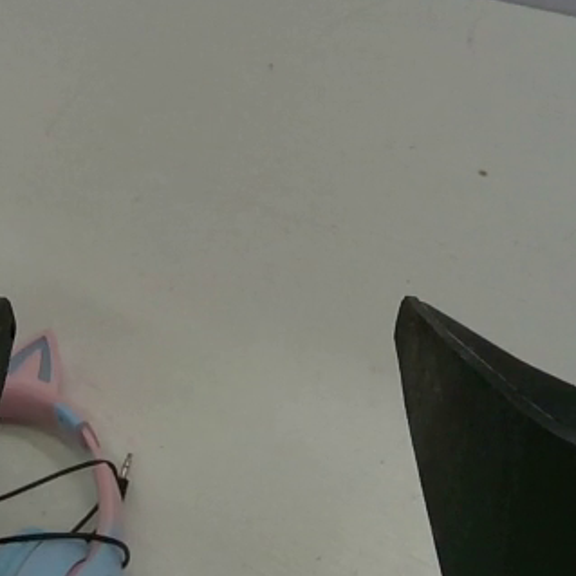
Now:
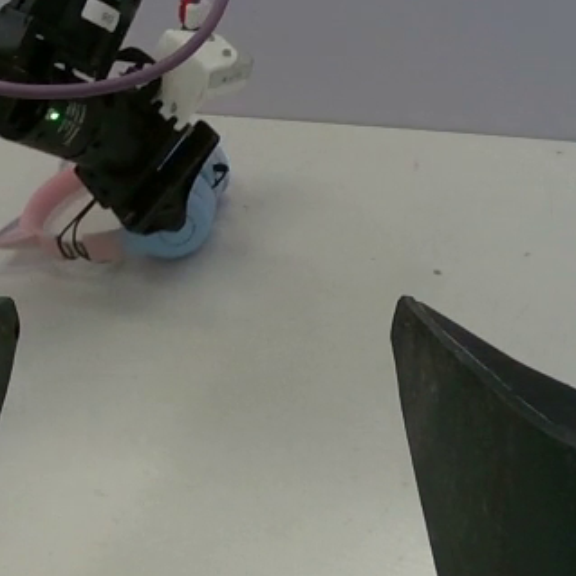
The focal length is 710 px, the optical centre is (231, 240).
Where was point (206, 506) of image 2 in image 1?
[207, 414]
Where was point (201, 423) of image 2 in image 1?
[206, 319]
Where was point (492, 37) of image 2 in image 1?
out of view
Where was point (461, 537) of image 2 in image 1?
on the gripper
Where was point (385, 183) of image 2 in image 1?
[432, 57]
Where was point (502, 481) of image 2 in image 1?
on the gripper
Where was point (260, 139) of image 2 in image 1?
out of view
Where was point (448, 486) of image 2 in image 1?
on the gripper
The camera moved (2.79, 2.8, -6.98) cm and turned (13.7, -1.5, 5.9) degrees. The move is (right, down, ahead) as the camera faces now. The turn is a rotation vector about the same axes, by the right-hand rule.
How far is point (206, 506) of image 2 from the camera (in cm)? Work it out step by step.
Match in image 1: (207, 414)
Lens distortion: small
With the camera's turn undone = (207, 414) rotated by (-13.7, 1.5, -5.9) degrees = (253, 610)
Shift in y = 610 − 506 = 104 px
Pixels from centre = 610 − 240 = 370 px
Depth = (focal length × move down − pixels from centre × move ahead) ÷ shift = (710 × 2.8 − 370 × (-6.98)) ÷ 104 = (1988 − (-2582.6)) ÷ 104 = 4570.6 ÷ 104 = 43.9 cm
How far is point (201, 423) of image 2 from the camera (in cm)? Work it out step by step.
Match in image 1: (206, 319)
Lens distortion: small
With the camera's turn undone = (206, 319) rotated by (-13.7, 1.5, -5.9) degrees = (242, 500)
Shift in y = 500 − 423 = 77 px
Pixels from centre = 500 − 240 = 260 px
Depth = (focal length × move down − pixels from centre × move ahead) ÷ shift = (710 × 2.8 − 260 × (-6.98)) ÷ 77 = (1988 − (-1814.8)) ÷ 77 = 3802.8 ÷ 77 = 49.4 cm
